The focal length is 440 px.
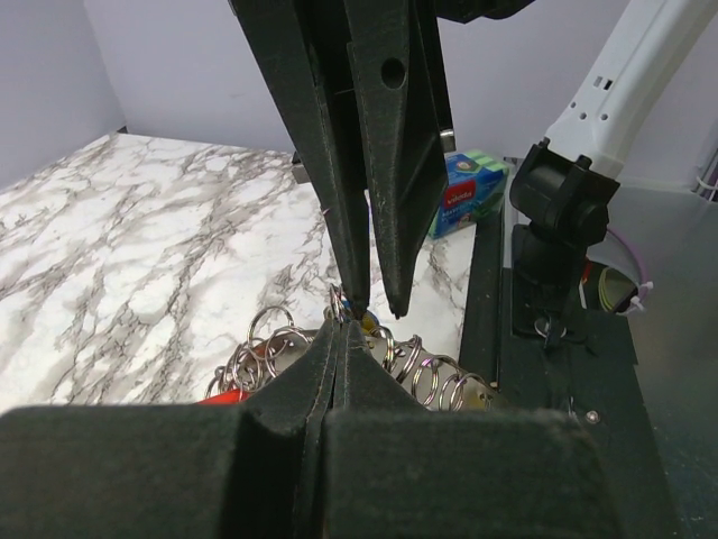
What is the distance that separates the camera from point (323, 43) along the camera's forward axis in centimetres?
15.7

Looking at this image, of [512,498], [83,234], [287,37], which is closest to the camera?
[512,498]

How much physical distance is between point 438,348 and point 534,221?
0.161 m

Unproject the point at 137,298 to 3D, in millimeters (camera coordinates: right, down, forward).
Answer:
(-246, 26, 479)

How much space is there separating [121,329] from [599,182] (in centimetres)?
47.8

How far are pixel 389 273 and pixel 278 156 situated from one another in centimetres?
66.2

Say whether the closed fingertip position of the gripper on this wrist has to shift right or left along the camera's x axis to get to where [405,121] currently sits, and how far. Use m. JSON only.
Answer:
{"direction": "right", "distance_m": 0.022}

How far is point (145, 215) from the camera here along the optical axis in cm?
61.0

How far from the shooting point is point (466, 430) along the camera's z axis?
3.3cm

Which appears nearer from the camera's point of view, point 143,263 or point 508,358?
point 508,358

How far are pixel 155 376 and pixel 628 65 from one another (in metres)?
0.485

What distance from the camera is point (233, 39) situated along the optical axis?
0.724 m

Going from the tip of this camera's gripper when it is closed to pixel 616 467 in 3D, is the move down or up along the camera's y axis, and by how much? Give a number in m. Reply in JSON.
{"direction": "down", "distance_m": 0.128}

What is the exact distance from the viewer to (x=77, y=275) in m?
0.508

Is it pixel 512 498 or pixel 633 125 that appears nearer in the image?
pixel 512 498

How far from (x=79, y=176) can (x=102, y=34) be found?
284 millimetres

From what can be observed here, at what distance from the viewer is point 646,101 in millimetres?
362

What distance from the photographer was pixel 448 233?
57.4cm

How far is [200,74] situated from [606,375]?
77.9 cm

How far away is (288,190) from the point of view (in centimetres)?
66.6

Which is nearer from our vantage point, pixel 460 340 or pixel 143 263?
pixel 460 340

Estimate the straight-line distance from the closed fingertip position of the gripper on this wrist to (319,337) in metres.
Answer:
0.025

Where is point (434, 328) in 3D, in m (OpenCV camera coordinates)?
(0.074, 0.054, 0.447)

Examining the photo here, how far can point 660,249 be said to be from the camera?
546mm

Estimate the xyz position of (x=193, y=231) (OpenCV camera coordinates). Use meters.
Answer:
(-0.222, -0.057, 0.578)

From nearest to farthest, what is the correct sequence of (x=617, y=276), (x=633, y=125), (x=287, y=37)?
(x=287, y=37) < (x=633, y=125) < (x=617, y=276)

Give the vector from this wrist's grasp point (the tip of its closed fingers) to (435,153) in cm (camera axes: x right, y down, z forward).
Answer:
(3.7, -6.9, 3.2)
